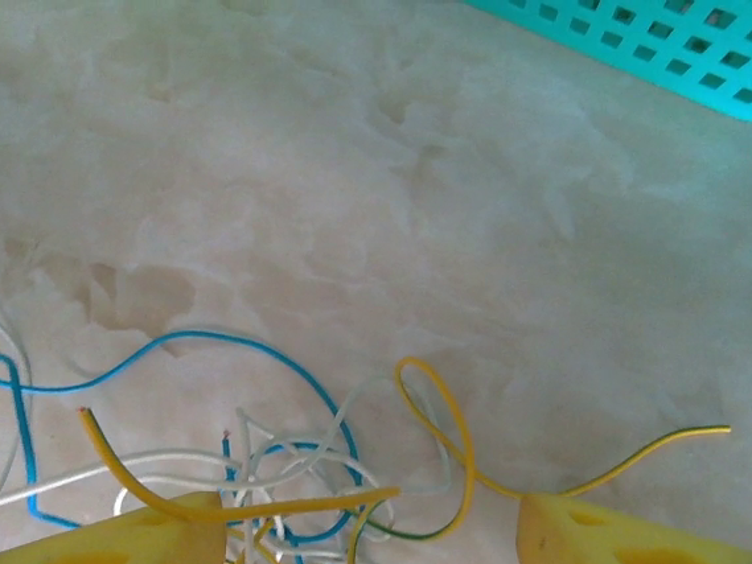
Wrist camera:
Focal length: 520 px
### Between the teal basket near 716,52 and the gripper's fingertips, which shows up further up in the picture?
the teal basket near 716,52

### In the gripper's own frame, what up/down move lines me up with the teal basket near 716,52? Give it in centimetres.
up 7.8 cm

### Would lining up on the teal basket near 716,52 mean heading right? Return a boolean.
true

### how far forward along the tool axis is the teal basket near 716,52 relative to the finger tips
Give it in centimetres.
approximately 8.8 cm

